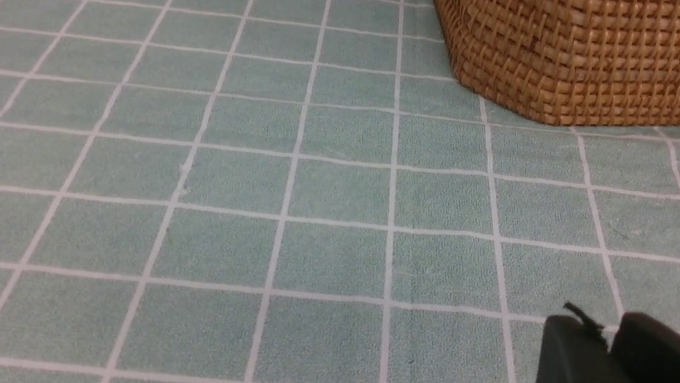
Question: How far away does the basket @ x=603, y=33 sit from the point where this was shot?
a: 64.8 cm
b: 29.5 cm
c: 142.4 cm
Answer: b: 29.5 cm

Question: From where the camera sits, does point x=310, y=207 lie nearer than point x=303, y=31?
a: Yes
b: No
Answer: a: Yes

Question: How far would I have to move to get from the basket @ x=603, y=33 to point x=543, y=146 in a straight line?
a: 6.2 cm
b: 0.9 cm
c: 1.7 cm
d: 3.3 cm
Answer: a: 6.2 cm

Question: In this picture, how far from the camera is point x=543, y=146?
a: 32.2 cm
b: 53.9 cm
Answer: a: 32.2 cm

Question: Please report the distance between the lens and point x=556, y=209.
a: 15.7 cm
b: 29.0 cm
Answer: b: 29.0 cm

